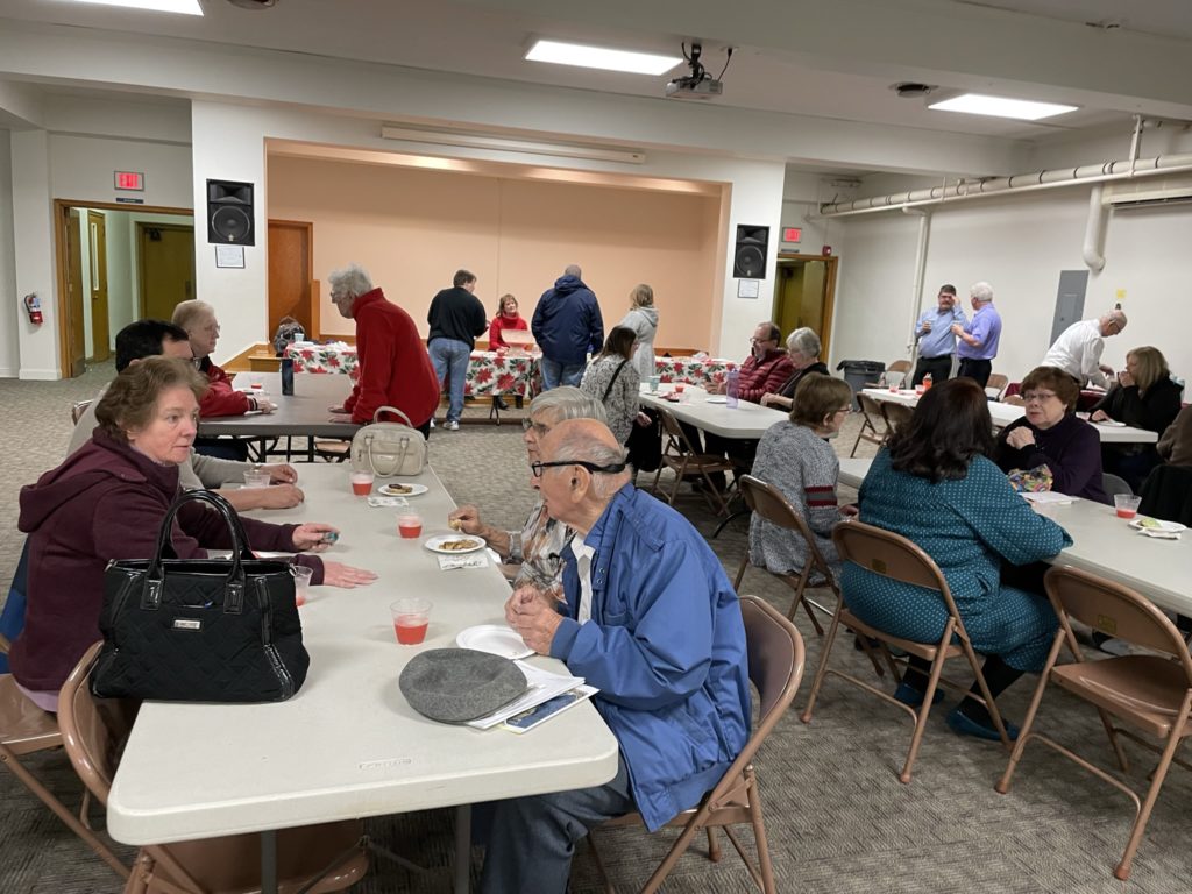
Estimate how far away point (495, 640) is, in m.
1.699
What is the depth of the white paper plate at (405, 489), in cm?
288.4
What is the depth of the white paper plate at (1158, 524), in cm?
304.7
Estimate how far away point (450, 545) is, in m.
2.297
